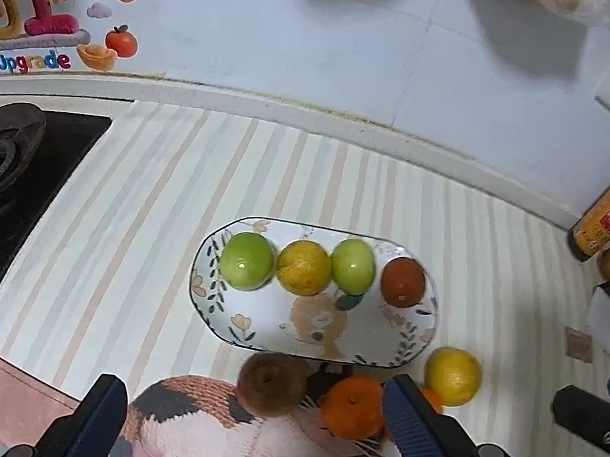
How wide is the green apple at (248, 254) from the gripper's point of view?

2.1 in.

The plate at (332, 324) or the yellow lemon at (452, 370): which one is nearer the camera?

The yellow lemon.

Depth of the green apple at (248, 254) from the viewer?

14.6 in.

How much is the distance from the yellow lemon at (452, 370) to the green apple at (248, 254)?

9.5 in.

